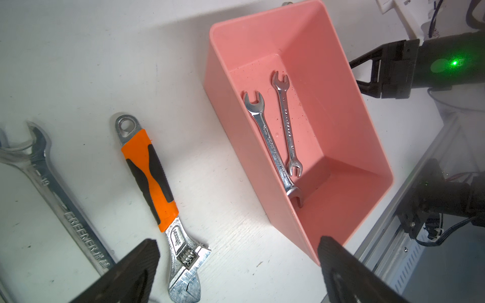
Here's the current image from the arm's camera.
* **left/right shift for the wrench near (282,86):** Right by 64mm
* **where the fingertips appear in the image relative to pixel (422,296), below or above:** Above
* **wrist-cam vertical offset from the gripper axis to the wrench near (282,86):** Up by 51mm
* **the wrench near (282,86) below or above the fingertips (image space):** Above
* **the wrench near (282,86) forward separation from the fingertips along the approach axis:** 209mm
